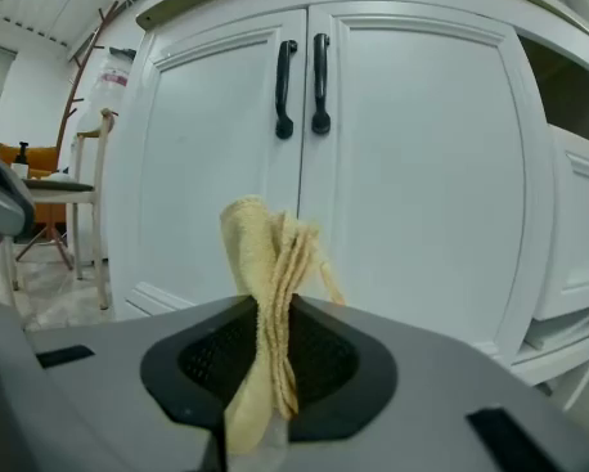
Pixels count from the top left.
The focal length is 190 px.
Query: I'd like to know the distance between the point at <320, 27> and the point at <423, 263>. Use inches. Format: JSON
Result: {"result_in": 10.9}
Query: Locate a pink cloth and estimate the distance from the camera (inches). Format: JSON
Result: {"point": null, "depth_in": null}
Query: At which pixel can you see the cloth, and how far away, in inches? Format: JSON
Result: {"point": [271, 261], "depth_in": 4.1}
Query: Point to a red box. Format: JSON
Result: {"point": null}
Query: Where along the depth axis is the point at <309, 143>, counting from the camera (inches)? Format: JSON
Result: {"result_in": 6.9}
